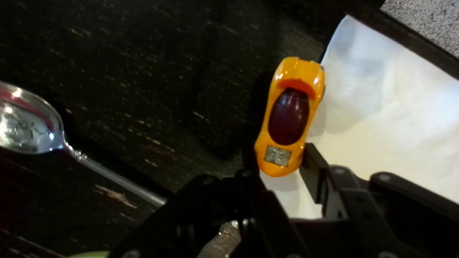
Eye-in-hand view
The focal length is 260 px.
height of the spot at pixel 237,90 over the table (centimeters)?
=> It's 0.0 cm up.
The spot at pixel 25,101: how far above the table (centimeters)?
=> It's 1.6 cm up.
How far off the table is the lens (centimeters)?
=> It's 17.9 cm up.
